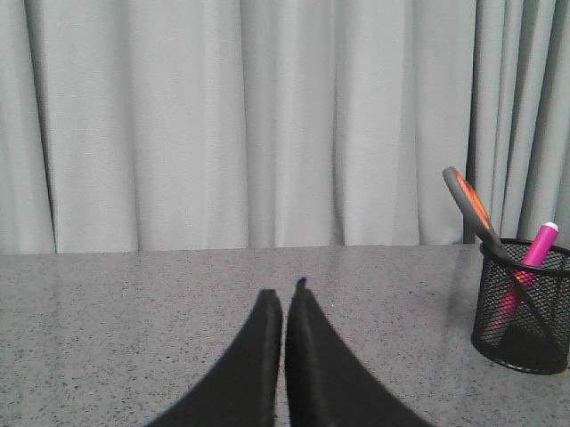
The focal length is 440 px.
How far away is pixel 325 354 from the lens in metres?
0.081

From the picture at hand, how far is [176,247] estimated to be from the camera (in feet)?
2.147

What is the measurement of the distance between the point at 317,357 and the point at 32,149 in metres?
0.586

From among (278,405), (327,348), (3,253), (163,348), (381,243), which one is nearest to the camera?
(327,348)

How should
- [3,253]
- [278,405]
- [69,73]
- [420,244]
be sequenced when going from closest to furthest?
[278,405]
[69,73]
[3,253]
[420,244]

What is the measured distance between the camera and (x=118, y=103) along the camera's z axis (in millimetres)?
580

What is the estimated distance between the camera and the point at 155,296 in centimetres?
49.2

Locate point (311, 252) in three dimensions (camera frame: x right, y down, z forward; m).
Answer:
(0.038, 0.084, 0.654)

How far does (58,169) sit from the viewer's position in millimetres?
572

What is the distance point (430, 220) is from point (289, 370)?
0.709m

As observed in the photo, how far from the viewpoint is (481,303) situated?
410 mm

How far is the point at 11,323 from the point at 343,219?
0.458 m

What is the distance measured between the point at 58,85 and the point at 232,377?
0.571 m

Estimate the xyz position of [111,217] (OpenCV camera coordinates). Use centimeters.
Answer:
(-23.9, 3.0, 60.7)

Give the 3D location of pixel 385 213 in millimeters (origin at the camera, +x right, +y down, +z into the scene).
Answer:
(157, 27, 691)

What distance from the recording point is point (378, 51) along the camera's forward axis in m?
0.627

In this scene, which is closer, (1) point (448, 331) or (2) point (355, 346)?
(2) point (355, 346)

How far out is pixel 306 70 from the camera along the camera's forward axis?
0.605 metres

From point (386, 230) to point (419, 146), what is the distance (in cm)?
15.3

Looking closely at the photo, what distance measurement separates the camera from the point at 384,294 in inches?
20.68

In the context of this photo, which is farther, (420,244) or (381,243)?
(420,244)

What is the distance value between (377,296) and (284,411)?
231 mm
